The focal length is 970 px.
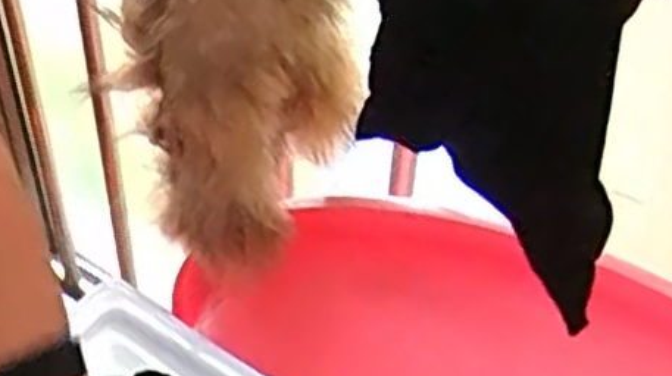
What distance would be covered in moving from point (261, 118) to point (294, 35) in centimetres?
6.1

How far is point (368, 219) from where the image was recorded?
62.3 cm

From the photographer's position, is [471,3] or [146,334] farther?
[146,334]

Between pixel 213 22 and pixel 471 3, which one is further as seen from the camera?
pixel 213 22

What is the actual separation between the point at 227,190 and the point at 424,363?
0.527ft

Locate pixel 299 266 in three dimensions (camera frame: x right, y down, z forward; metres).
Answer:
(-0.024, 0.051, 0.634)

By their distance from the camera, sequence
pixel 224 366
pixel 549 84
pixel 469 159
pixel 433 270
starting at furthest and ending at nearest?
pixel 433 270 → pixel 224 366 → pixel 469 159 → pixel 549 84

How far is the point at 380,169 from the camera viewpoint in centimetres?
77.2

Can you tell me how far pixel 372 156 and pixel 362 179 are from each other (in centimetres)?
3.0

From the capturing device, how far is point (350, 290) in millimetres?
627

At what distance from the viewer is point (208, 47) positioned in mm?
541

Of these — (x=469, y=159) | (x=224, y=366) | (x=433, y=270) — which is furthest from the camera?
(x=433, y=270)

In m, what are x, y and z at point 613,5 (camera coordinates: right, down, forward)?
(0.106, -0.071, 0.395)

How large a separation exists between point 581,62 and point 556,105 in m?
0.026

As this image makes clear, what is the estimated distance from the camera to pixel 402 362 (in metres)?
0.621

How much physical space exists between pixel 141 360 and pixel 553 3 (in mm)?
276

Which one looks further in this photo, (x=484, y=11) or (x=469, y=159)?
(x=469, y=159)

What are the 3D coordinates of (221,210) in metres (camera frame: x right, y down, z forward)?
(-0.073, 0.015, 0.613)

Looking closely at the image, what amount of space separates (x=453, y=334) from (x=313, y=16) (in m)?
0.212

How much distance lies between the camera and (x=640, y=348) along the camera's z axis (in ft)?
1.905

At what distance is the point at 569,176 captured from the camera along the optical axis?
0.451 m

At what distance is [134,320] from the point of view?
55.0 centimetres

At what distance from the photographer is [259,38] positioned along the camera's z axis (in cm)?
53.8
